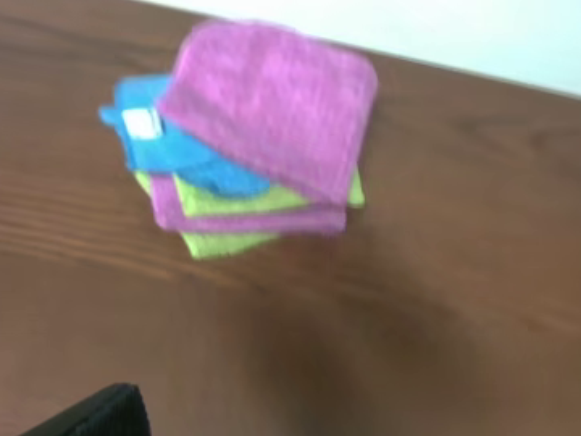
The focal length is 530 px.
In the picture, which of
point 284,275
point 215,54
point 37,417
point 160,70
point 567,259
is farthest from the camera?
point 160,70

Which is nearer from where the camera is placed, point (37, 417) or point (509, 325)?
point (37, 417)

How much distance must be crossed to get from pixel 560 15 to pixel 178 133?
483 millimetres

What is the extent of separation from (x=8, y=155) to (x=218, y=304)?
231 mm

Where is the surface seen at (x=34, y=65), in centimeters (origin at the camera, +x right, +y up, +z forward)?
(-24.8, 15.1, 56.4)

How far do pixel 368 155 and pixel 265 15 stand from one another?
24.0cm

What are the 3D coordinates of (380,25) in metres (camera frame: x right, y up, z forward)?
(0.112, 0.239, 0.641)

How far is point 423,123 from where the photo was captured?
1.900ft

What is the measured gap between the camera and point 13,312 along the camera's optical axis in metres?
0.419

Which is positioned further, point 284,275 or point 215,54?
point 284,275

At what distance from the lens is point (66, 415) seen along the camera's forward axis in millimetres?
86

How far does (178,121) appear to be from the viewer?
40.0cm

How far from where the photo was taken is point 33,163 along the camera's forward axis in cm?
49.6

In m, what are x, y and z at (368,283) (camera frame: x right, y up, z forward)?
(0.070, -0.058, 0.457)

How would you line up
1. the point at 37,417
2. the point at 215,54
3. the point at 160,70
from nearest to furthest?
1. the point at 37,417
2. the point at 215,54
3. the point at 160,70

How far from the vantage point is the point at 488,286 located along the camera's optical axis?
0.466 metres

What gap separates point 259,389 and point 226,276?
9.8cm

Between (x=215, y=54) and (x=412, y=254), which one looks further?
(x=412, y=254)

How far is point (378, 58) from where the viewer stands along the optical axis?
633 mm

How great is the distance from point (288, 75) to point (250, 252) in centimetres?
15.3

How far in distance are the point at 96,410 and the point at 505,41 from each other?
672 millimetres

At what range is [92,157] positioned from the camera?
50.7cm

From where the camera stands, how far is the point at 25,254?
0.446 meters
